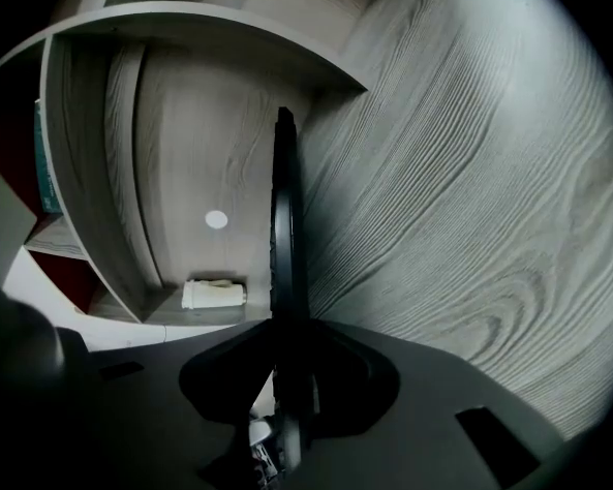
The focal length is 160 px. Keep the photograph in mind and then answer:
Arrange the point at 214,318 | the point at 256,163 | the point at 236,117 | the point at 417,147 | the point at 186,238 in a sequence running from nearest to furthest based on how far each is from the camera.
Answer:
the point at 417,147, the point at 236,117, the point at 256,163, the point at 186,238, the point at 214,318

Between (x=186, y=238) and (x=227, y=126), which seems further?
(x=186, y=238)

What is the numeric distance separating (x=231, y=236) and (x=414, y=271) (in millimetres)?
365

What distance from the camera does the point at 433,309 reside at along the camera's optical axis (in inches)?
3.09

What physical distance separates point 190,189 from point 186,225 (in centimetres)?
9.0

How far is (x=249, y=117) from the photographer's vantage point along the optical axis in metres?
0.19

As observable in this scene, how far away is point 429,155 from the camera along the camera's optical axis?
3.17 inches

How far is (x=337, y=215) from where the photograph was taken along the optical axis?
0.16 metres

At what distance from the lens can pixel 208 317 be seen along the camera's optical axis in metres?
0.41

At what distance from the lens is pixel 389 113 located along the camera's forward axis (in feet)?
0.33

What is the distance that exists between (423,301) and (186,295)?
516 millimetres

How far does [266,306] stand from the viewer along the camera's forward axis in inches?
12.44

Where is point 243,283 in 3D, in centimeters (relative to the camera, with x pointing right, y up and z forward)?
(-20.6, -12.9, 48.3)

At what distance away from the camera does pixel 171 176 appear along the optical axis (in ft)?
0.68

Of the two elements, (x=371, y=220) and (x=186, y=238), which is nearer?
(x=371, y=220)

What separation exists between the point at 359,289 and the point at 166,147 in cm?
33.6

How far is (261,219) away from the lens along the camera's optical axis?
34.9cm

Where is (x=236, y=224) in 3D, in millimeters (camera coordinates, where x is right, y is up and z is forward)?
(-160, 46, 335)

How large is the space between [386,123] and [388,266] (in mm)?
119

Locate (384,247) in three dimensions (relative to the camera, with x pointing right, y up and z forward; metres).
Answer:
(0.059, -0.002, 0.112)

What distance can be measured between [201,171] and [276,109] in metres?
0.17

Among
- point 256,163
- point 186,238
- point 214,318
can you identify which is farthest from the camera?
point 214,318
